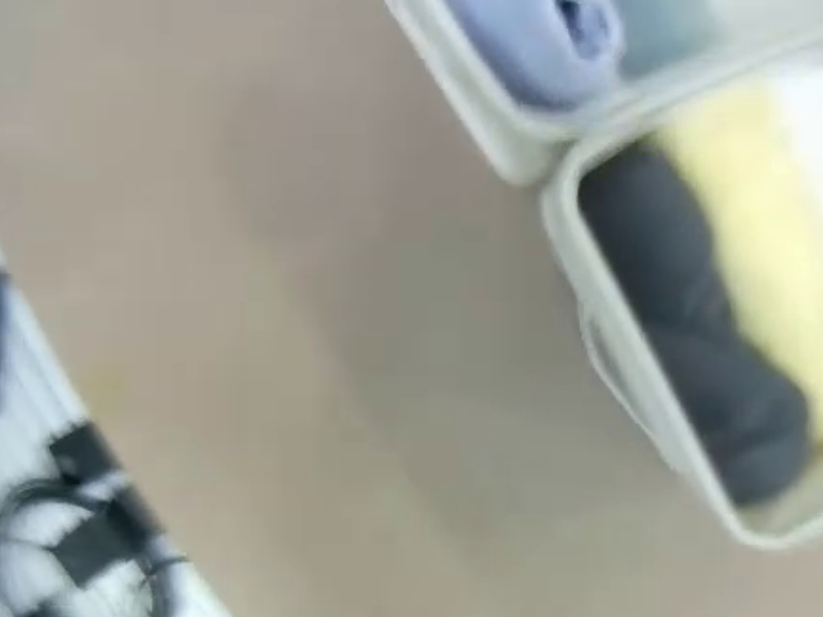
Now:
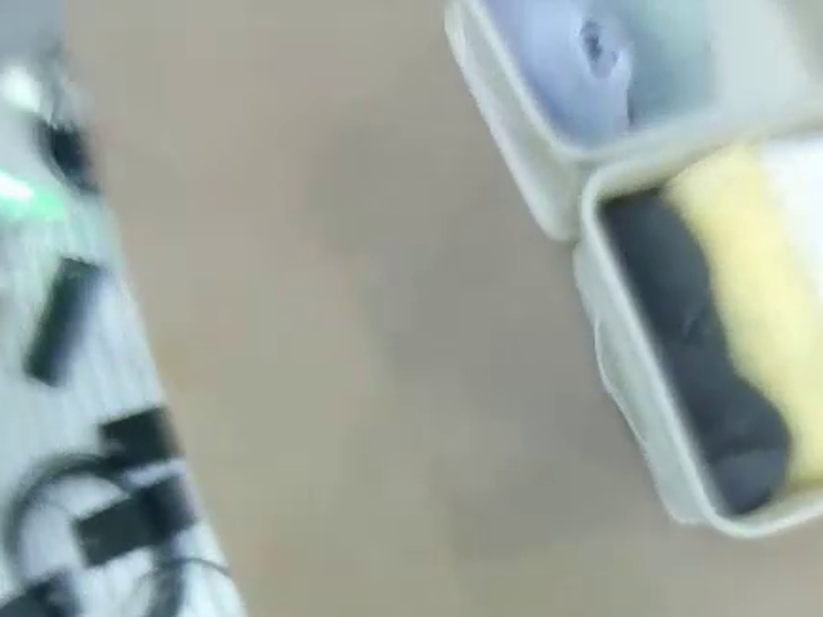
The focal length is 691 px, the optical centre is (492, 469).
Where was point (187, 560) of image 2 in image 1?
[170, 562]
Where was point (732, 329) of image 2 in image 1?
[736, 298]
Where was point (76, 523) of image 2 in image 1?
[51, 547]
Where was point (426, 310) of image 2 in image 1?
[374, 295]
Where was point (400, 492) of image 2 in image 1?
[383, 497]
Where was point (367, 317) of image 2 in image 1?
[309, 314]
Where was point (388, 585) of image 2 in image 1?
[390, 590]
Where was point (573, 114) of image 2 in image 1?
[529, 80]
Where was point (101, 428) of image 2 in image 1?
[48, 448]
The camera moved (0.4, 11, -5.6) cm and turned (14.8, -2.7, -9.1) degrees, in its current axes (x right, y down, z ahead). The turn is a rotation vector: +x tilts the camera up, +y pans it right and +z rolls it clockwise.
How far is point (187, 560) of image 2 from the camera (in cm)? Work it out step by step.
Match in image 1: (170, 562)
Lens distortion: too large to triangulate
Depth ≈ 66.4 cm
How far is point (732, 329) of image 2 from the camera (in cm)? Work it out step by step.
Match in image 1: (736, 298)
Lens distortion: too large to triangulate
Depth ≈ 40.9 cm
